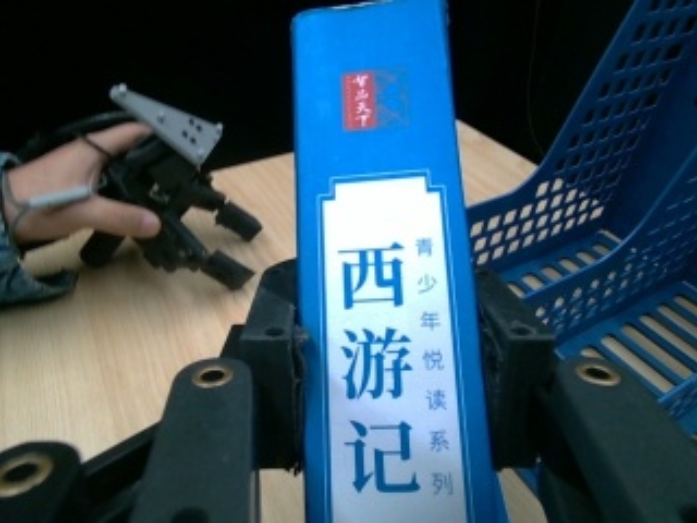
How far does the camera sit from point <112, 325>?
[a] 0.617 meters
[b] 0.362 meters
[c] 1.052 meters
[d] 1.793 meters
b
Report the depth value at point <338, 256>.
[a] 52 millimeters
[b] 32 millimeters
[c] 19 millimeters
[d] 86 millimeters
d
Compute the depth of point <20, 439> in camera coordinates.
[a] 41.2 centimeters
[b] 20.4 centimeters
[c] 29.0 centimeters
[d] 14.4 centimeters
c
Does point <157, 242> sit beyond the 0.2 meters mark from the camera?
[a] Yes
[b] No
a
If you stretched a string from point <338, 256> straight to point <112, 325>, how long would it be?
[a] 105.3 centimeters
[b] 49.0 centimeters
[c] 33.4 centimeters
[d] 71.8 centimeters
c
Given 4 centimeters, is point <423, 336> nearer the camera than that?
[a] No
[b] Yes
a
